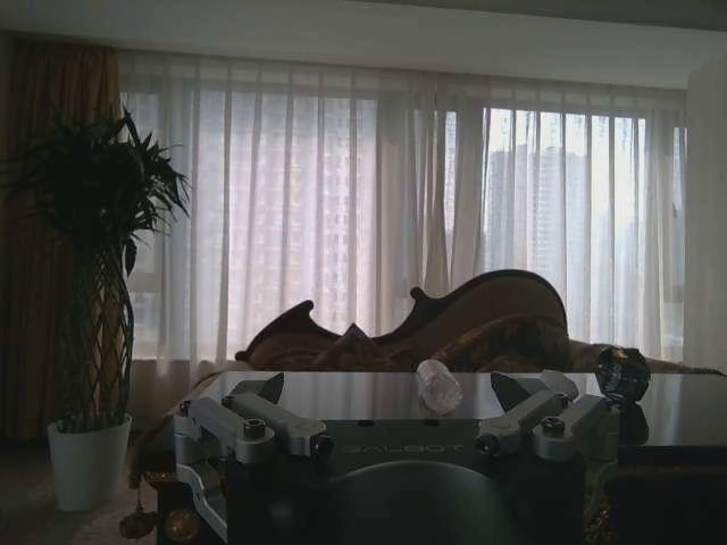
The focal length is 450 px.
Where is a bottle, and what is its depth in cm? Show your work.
Position in the image: (440, 391)
Edges: (421, 398), (452, 374)
Span in pixels = √((452 - 421)² + (398 - 374)²) = 39 px
Actual span ≈ 6.6 cm
Distance = focal length × actual span / span in pixels = 450 × 6.6 / 39 = 76.2 cm
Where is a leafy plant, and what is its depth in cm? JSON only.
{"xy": [105, 184], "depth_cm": 188.3}
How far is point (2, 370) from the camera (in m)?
2.43
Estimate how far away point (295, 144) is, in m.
2.78
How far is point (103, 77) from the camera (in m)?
2.52
